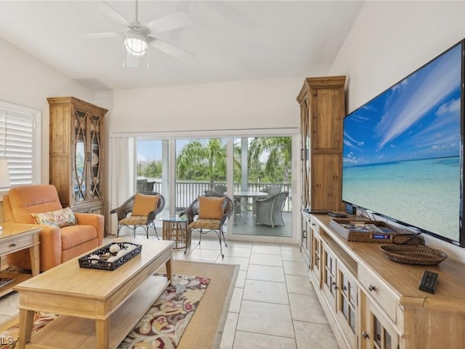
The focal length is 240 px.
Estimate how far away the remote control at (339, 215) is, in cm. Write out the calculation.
Edges: (327, 214), (347, 216)
Actual size across the line of sight: about 20.4 cm
Size in the image = sqrt((347 - 327)^2 + (216 - 214)^2) = 20 px
Distance from the camera = focal length * actual size / size in the image = 240 * 20.4 / 20 = 244.8 cm
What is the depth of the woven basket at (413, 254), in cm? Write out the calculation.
Edges: (383, 253), (447, 256)
Actual size across the line of sight: about 33.4 cm
Size in the image = sqrt((447 - 383)^2 + (256 - 253)^2) = 64 px
Distance from the camera = focal length * actual size / size in the image = 240 * 33.4 / 64 = 125.2 cm
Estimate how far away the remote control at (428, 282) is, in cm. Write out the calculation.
Edges: (432, 271), (426, 292)
Actual size across the line of sight: about 8.6 cm
Size in the image = sqrt((432 - 426)^2 + (292 - 271)^2) = 22 px
Distance from the camera = focal length * actual size / size in the image = 240 * 8.6 / 22 = 93.8 cm
